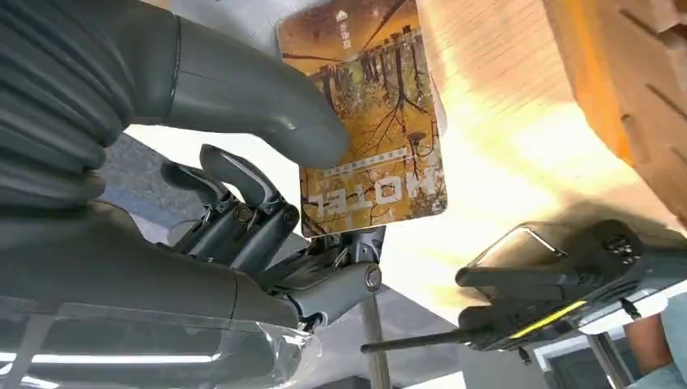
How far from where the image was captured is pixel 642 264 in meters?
0.276

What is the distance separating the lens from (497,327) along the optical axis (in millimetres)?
342
